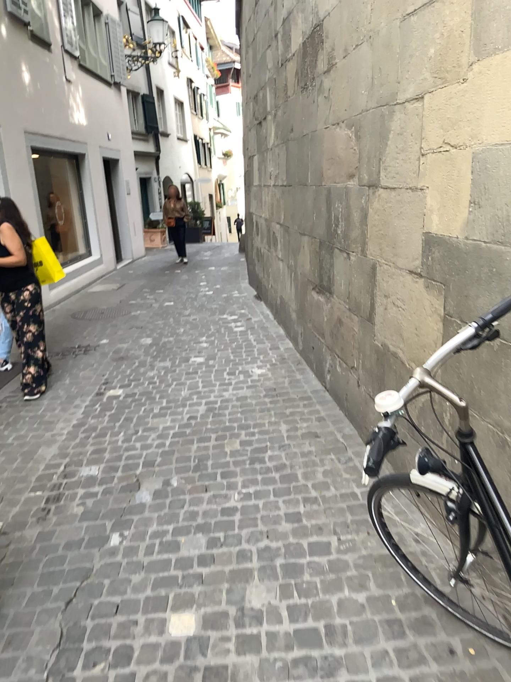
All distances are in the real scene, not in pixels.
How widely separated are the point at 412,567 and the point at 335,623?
0.32 metres

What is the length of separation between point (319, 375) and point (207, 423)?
969 mm

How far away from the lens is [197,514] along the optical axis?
2639mm

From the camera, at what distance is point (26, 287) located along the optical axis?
14.1ft

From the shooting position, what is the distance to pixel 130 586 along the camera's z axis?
2217 mm

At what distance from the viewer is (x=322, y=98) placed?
3.52 meters

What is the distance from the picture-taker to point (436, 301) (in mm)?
2176

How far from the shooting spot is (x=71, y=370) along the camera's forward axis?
193 inches

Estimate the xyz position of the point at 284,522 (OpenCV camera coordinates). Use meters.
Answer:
(0.13, 0.83, 2.51)

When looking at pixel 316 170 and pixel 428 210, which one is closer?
pixel 428 210

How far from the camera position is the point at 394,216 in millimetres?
2553

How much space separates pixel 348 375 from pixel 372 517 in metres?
1.59

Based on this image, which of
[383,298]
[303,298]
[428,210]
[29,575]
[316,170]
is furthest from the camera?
[303,298]

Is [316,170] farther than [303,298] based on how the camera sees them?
No

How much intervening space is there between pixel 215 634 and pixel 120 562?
0.61 m

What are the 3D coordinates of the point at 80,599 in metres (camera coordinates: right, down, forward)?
(-0.67, 1.01, 2.18)

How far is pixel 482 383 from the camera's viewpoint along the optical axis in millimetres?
1857

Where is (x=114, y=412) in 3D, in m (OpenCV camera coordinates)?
(-0.96, 0.55, 3.93)

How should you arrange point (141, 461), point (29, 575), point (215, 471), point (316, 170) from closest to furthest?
point (29, 575)
point (215, 471)
point (141, 461)
point (316, 170)

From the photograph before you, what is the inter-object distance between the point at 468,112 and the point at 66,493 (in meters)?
2.53

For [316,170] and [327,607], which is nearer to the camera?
[327,607]

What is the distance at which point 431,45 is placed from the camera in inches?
82.5

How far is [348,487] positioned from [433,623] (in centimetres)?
89
